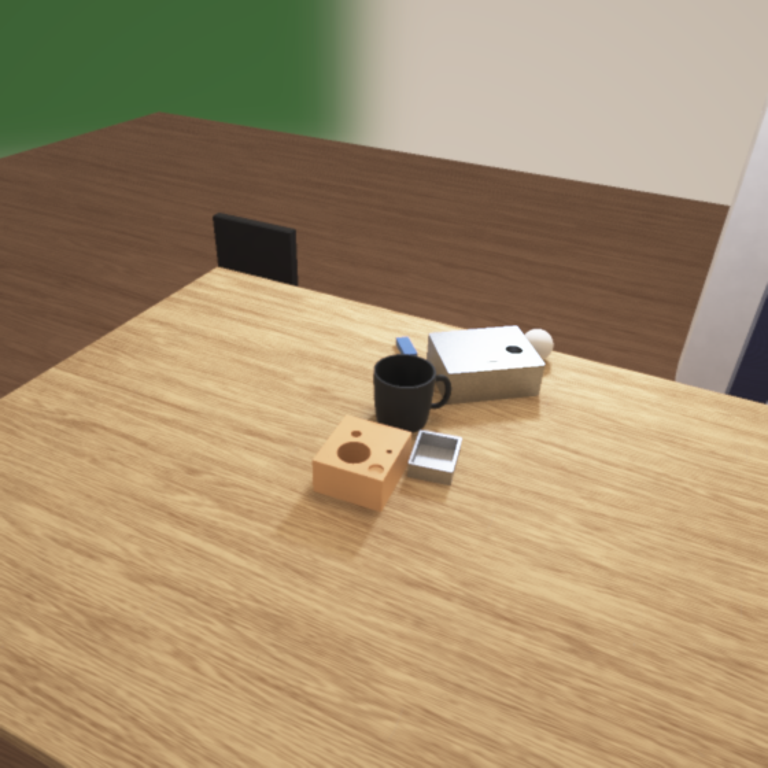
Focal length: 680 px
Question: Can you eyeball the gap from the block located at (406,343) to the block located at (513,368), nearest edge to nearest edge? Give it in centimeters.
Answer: 1.8

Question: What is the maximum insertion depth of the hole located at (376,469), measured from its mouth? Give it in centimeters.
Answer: 0.5

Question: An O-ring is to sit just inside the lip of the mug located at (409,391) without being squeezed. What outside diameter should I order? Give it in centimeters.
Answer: 8.8

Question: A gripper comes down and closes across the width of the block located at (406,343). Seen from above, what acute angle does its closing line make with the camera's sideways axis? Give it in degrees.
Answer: 16

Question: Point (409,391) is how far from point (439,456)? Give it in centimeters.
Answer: 10.5

